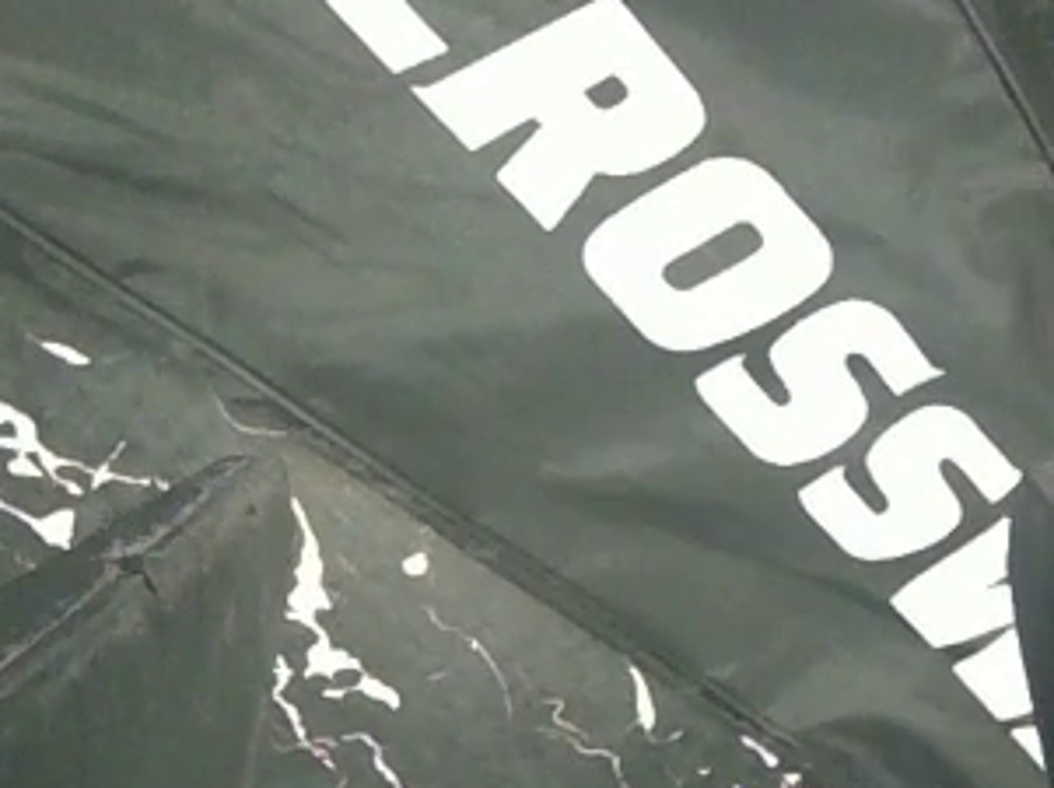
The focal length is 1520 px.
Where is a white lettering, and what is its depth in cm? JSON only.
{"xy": [719, 197], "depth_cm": 38.5}
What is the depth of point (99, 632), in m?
0.101
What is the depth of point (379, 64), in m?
0.350
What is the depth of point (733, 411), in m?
0.394
